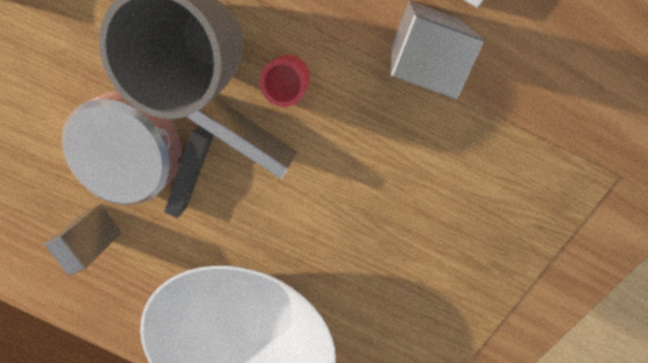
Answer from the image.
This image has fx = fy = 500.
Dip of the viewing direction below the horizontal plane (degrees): 66°
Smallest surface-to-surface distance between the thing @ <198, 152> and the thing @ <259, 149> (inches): 0.6 inches
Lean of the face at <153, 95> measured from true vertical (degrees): 1°
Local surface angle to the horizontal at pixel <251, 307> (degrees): 0°
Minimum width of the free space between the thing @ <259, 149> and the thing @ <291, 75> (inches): 1.1 inches
